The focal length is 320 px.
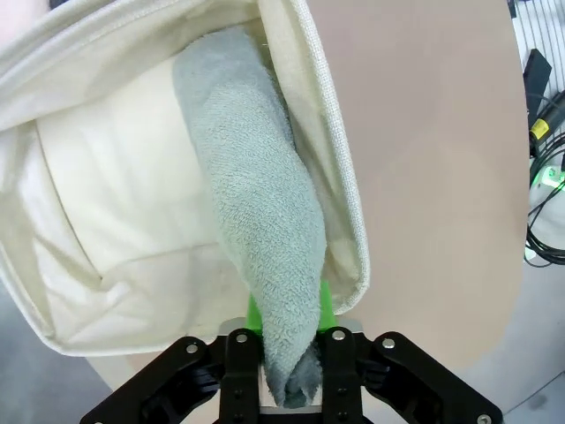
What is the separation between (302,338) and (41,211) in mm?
296

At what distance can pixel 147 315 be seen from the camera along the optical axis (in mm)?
240

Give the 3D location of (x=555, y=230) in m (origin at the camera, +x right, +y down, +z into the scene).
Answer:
(0.506, 0.026, 0.433)

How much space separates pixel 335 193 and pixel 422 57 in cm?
20.2

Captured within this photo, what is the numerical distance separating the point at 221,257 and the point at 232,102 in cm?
16.0

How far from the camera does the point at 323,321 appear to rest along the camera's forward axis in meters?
0.120

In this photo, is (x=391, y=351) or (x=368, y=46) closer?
(x=391, y=351)

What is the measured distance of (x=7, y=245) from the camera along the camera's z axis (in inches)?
8.08

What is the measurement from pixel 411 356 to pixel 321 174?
12.7 cm

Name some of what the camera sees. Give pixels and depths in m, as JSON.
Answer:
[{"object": "pale green towel", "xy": [255, 203], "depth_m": 0.137}]

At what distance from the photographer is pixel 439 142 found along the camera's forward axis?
0.308 m

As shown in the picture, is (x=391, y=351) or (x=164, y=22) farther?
(x=164, y=22)

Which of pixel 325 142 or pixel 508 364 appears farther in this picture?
pixel 508 364

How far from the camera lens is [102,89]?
8.49 inches

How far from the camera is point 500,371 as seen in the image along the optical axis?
1956 millimetres

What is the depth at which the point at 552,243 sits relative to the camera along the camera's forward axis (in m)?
0.460

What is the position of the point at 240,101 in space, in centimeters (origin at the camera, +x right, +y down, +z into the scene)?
(-2.3, -6.5, 17.2)

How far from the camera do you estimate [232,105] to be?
0.171 m
